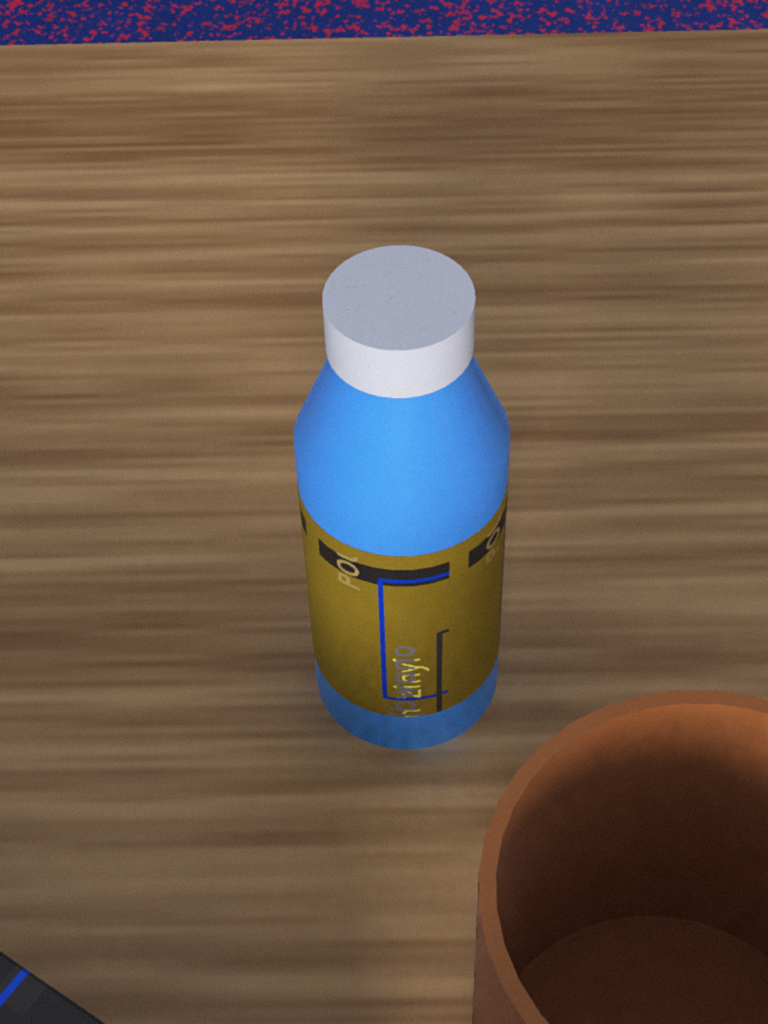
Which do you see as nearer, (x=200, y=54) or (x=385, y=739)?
(x=385, y=739)

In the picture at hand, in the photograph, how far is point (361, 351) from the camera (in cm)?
31.7

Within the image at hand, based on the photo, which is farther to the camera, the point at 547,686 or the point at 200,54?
the point at 200,54

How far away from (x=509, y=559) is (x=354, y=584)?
94 mm

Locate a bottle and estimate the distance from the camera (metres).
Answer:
[403,502], 0.338 metres

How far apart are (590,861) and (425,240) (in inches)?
9.59

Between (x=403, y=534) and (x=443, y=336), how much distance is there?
1.88 inches

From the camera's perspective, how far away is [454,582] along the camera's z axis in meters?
0.36

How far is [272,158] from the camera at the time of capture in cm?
55.8

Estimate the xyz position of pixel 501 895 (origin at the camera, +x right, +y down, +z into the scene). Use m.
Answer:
(0.022, 0.072, 0.312)

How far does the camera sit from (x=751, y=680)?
42.0 centimetres

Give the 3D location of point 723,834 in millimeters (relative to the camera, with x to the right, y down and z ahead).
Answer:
(70, 67, 343)

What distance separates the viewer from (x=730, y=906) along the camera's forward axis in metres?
0.36

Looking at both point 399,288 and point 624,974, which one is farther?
point 624,974

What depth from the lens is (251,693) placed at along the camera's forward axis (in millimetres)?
421

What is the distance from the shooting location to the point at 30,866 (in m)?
0.39

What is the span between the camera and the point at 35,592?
0.44 meters

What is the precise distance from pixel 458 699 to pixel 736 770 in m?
0.09
